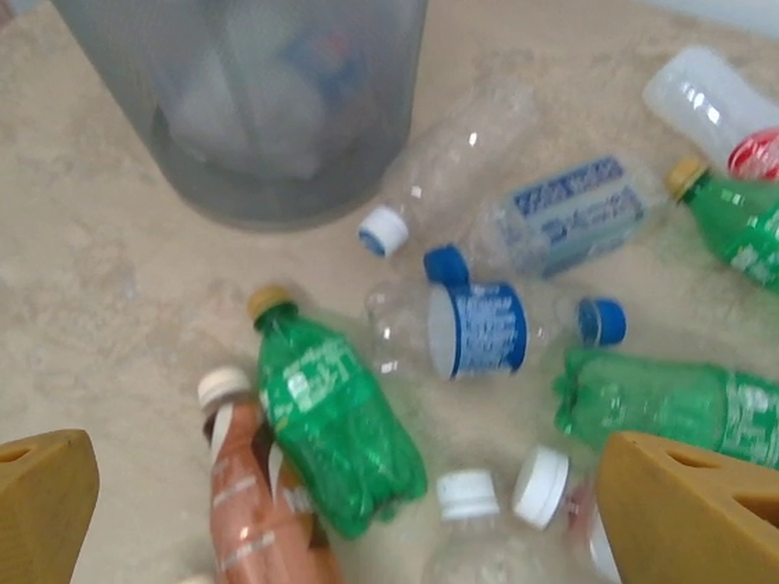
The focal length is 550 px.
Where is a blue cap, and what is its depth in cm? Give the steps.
Position in the image: (600, 315)
Opposite edges: (578, 322), (626, 322)
Size in pixels = 626 − 578 = 48 px
True size ≈ 3.0 cm
Depth = focal length × true size ÷ size in pixels = 550 × 3.0 ÷ 48 = 34.4 cm
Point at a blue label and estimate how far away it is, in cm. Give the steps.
Position in the image: (489, 312)
Opposite edges: (487, 284), (490, 369)
Size in pixels = √((490 − 487)² + (369 − 284)²) = 85 px
True size ≈ 4.9 cm
Depth = focal length × true size ÷ size in pixels = 550 × 4.9 ÷ 85 = 31.7 cm
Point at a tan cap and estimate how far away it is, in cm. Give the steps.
Position in the image: (267, 297)
Opposite edges: (247, 310), (286, 289)
Size in pixels = √((286 − 247)² + (310 − 289)²) = 44 px
True size ≈ 2.9 cm
Depth = focal length × true size ÷ size in pixels = 550 × 2.9 ÷ 44 = 36.2 cm
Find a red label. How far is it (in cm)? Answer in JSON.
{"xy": [760, 158], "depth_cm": 37.6}
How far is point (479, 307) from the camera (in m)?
0.309
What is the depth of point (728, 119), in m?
0.389
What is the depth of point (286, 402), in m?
0.319
